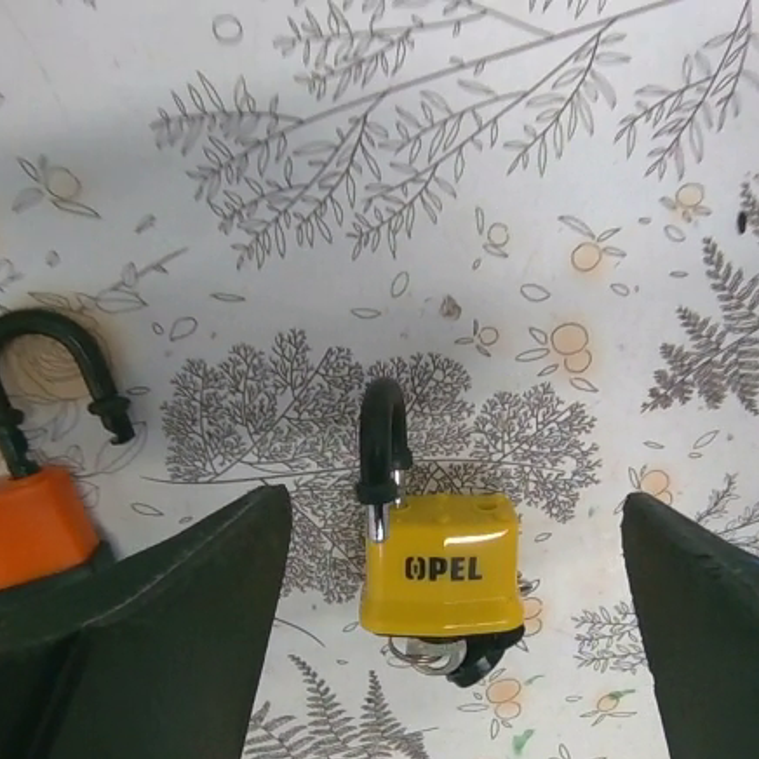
1. Do you know how far the fingertips are from the padlock at 444,582?
52 mm
